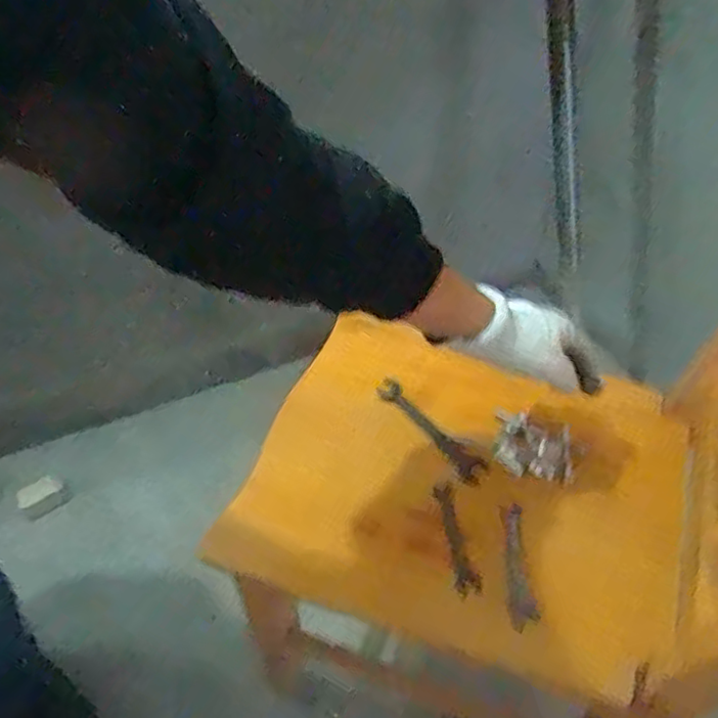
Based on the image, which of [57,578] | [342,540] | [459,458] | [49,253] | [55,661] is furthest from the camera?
[49,253]

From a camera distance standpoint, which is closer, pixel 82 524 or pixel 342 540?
pixel 342 540

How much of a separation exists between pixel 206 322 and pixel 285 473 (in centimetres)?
61.0

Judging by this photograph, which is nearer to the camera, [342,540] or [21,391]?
[342,540]

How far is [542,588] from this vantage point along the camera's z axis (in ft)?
1.741

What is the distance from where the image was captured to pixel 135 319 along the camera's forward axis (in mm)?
1131

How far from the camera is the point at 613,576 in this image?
533 millimetres

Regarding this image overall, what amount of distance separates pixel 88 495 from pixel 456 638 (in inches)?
29.36

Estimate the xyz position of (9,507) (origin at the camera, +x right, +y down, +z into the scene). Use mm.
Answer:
(-559, 238, 1028)

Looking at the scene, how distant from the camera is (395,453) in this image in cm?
61.5

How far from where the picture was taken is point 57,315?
1.108 meters

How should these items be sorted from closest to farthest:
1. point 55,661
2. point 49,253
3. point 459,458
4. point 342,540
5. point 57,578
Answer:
point 342,540 → point 459,458 → point 55,661 → point 57,578 → point 49,253

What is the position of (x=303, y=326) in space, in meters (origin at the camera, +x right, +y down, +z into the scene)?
(-0.096, -0.056, 1.110)

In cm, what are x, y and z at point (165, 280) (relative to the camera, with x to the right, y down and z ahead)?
(-33.9, -13.7, 112.2)

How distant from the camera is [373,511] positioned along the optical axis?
57.1 centimetres

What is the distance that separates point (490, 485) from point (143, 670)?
579 mm

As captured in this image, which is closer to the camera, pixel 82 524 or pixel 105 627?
pixel 105 627

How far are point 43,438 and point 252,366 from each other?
37.0 cm

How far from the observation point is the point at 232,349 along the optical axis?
1140mm

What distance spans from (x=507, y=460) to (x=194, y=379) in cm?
68.6

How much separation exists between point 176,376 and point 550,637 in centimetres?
81.2

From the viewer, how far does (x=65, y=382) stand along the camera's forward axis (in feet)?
3.647

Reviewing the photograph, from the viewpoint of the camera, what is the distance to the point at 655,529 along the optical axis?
0.554 metres
